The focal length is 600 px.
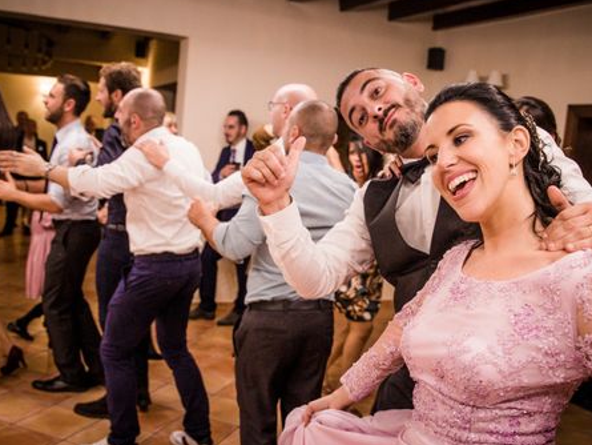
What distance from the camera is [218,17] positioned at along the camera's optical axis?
18.7 ft

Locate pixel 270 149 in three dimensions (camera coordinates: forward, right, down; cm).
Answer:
(137, -6, -16)

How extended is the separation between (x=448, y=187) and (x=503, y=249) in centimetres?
17

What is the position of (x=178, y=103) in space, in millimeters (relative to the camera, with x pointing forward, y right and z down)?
(5789, -1112, -1126)

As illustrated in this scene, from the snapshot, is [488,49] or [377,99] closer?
[377,99]

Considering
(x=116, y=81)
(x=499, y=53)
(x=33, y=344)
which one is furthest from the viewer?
(x=499, y=53)

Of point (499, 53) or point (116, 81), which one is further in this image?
point (499, 53)

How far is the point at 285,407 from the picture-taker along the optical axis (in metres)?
2.19

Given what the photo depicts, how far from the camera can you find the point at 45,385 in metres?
3.45

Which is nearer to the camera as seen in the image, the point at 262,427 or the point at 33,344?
the point at 262,427

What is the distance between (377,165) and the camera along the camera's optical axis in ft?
14.1

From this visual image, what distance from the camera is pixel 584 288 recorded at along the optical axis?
1.01 metres

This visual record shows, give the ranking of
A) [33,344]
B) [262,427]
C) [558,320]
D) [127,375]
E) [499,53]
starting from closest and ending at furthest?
1. [558,320]
2. [262,427]
3. [127,375]
4. [33,344]
5. [499,53]

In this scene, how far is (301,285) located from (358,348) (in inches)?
95.4

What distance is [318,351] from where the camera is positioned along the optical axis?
7.07 ft

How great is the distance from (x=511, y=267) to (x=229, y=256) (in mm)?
1126

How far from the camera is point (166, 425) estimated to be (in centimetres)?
317

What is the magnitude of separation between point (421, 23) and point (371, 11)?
1.86ft

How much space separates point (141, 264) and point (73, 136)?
122cm

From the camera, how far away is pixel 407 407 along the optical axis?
1644 mm

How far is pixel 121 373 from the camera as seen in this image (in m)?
2.60

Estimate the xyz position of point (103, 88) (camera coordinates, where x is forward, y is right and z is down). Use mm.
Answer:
(3242, -1023, -706)

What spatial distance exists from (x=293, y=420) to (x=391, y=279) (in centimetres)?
51
